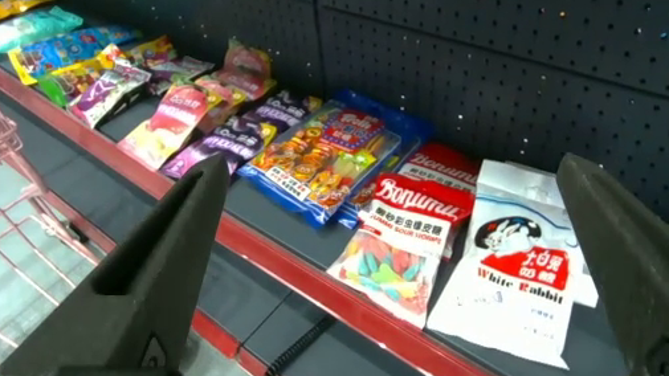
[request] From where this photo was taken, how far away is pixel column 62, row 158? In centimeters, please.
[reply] roughly 136 centimeters
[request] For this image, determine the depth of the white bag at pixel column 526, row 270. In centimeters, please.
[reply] roughly 46 centimeters
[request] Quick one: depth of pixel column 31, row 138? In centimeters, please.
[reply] roughly 143 centimeters
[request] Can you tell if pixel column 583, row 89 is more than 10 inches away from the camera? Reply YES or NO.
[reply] YES
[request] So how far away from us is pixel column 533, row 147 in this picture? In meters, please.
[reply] roughly 0.59 meters
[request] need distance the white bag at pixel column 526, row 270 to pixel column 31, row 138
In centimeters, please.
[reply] roughly 153 centimeters
